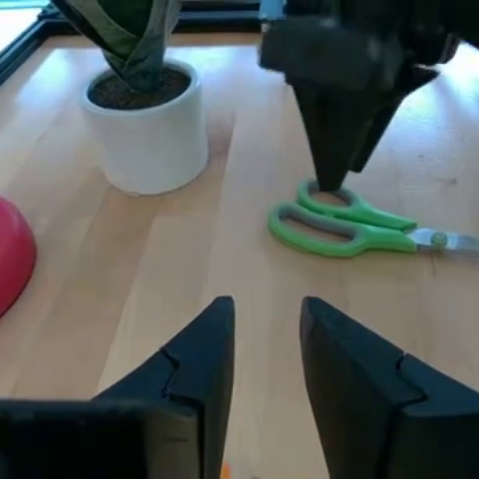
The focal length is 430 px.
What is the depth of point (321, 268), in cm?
29.4
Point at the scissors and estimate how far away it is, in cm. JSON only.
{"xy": [373, 228], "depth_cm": 30.2}
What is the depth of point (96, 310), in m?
0.28
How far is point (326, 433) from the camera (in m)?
0.09
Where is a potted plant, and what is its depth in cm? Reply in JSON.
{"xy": [141, 105], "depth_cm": 32.5}
